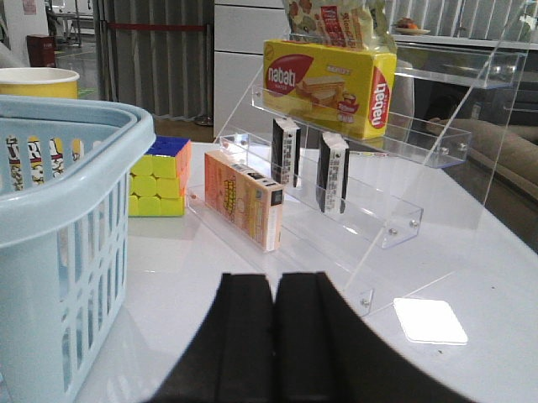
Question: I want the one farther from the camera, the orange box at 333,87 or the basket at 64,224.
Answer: orange box

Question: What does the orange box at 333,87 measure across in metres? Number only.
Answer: 0.091

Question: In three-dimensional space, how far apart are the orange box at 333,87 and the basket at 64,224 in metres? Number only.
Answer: 0.356

